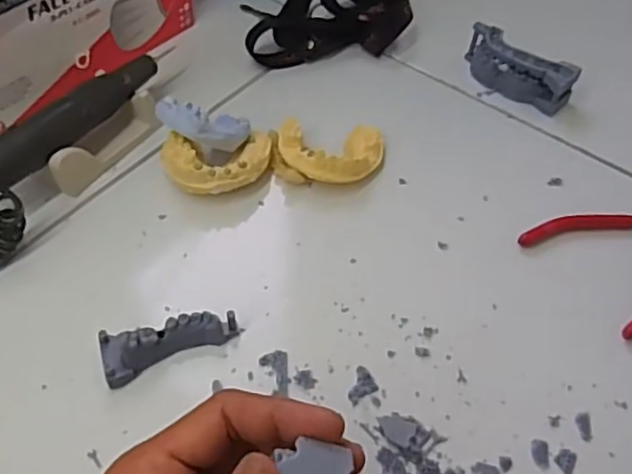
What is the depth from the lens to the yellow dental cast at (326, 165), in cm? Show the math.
Opposite edges: (276, 150), (384, 159)
Real size parallel to the image plane ~ 7.3 cm
Size in the image = sqrt((384 - 276)**2 + (159 - 150)**2) = 108 px
Focal length ~ 660 px
Distance = focal length * real size / size in the image = 660 * 7.3 / 108 = 44.6 cm
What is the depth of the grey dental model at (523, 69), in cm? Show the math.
Opposite edges: (468, 47), (570, 97)
Real size parallel to the image plane ~ 8.7 cm
Size in the image = sqrt((570 - 468)**2 + (97 - 47)**2) = 114 px
Distance = focal length * real size / size in the image = 660 * 8.7 / 114 = 50.4 cm
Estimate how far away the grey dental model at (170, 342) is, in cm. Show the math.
Opposite edges: (101, 361), (239, 330)
Real size parallel to the image plane ~ 7.5 cm
Size in the image = sqrt((239 - 101)**2 + (361 - 330)**2) = 141 px
Distance = focal length * real size / size in the image = 660 * 7.5 / 141 = 35.1 cm
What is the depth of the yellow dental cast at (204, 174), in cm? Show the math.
Opposite edges: (160, 164), (271, 161)
Real size parallel to the image plane ~ 7.2 cm
Size in the image = sqrt((271 - 160)**2 + (164 - 161)**2) = 111 px
Distance = focal length * real size / size in the image = 660 * 7.2 / 111 = 42.8 cm
